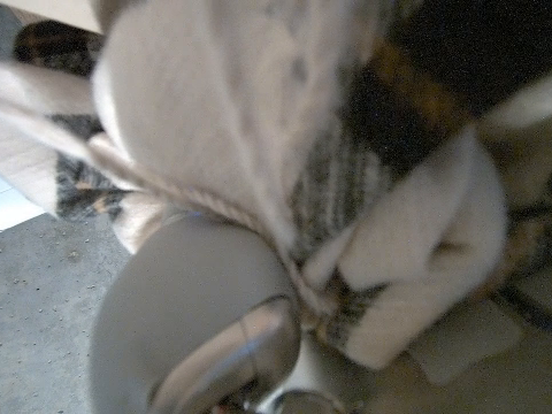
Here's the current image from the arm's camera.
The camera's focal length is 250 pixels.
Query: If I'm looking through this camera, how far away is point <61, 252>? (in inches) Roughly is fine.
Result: Around 27 in.
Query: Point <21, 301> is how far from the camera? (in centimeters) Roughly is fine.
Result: About 67 cm from the camera.
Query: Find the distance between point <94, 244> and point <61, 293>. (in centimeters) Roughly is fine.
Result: Approximately 12 cm.
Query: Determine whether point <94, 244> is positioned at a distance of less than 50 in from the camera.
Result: yep
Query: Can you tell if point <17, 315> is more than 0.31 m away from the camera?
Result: yep
